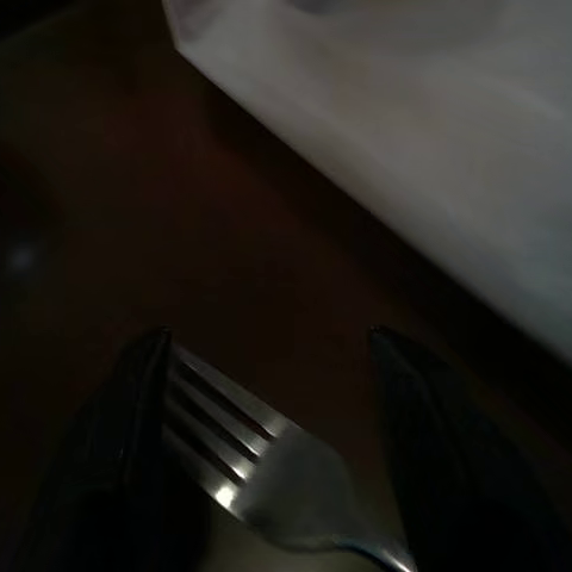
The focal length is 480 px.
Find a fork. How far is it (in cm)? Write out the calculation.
Pixel: (278, 464)
Opposite edges: (248, 526), (310, 433)
Size in pixels = sqrt((310 - 248)^2 + (526 - 433)^2) = 112 px
Actual size ≈ 2.3 cm
Depth = focal length * actual size / size in pixels = 480 * 2.3 / 112 = 9.9 cm
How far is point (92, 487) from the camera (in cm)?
6.5
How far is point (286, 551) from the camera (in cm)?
9.6
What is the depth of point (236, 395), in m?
0.110
